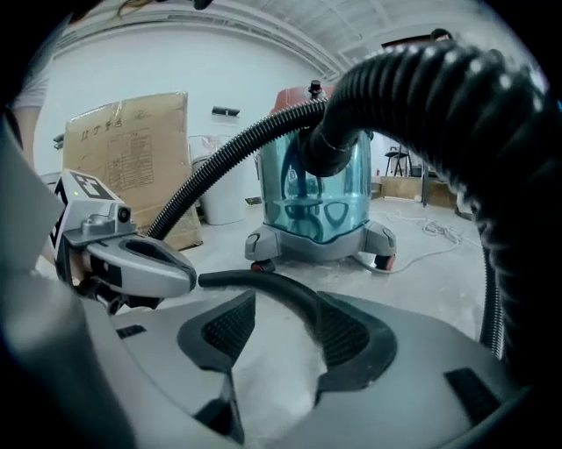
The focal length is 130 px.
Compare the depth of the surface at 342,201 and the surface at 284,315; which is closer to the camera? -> The surface at 284,315
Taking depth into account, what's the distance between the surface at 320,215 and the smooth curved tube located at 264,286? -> Approx. 168 mm
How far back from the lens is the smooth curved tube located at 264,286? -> Approx. 231 mm
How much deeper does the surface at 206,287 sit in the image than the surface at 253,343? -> Approx. 109 mm
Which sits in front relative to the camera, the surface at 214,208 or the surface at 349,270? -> The surface at 349,270
